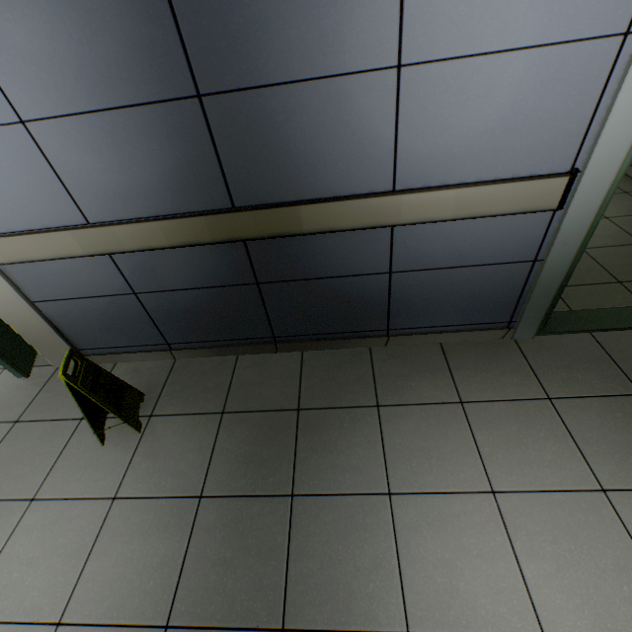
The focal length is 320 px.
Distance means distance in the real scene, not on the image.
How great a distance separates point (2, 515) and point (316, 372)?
1941mm

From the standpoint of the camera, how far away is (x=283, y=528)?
60.9 inches

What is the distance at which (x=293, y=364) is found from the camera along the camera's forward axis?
2.29m

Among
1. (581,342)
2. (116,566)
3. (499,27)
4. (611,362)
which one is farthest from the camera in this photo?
(581,342)

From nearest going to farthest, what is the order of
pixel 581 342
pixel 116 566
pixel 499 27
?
pixel 499 27
pixel 116 566
pixel 581 342

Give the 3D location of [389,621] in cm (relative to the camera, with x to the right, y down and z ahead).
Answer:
(30, 123, 127)

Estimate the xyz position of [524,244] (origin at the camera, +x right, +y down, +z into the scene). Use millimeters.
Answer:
(1152, -395, 1743)

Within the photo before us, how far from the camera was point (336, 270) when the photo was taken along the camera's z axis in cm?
189

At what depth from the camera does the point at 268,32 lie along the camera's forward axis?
1172mm

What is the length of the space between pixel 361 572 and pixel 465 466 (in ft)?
2.37

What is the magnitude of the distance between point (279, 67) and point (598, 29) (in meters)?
1.17

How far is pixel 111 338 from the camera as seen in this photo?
2.35 metres

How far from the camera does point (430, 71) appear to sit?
4.07 feet

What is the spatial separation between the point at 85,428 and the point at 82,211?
1.40 metres

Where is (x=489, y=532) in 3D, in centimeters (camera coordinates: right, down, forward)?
(79, 99, 144)

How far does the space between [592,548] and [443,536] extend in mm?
610

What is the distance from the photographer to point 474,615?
49.3 inches

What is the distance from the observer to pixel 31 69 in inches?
49.8

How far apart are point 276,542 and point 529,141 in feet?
7.14

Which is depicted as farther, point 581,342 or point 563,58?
point 581,342

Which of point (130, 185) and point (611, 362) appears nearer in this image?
point (130, 185)

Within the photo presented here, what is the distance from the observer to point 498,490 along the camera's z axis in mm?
1558
